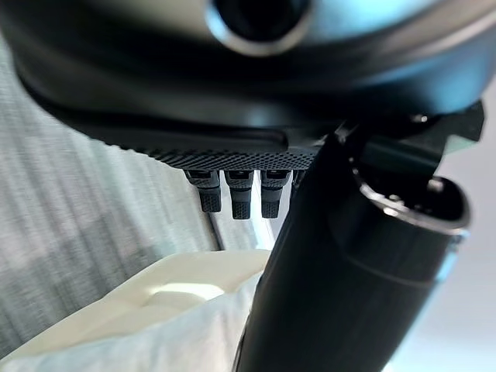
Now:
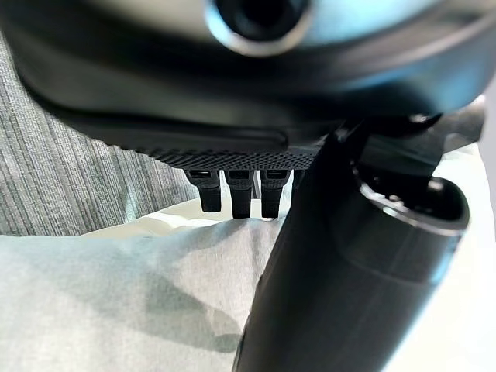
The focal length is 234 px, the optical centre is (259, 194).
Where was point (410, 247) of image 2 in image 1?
on the gripper
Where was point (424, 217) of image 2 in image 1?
on the gripper
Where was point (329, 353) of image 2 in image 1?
on the gripper
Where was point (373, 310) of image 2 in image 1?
on the gripper
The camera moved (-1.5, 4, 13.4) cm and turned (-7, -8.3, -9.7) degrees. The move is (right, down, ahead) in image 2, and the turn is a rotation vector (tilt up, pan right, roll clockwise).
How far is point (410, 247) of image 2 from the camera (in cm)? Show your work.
Match in image 1: it moves with the camera, so can't triangulate
Depth by eye ~ 5.2 cm
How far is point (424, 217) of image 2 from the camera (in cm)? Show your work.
Match in image 1: it moves with the camera, so can't triangulate
Depth by eye ~ 5.3 cm
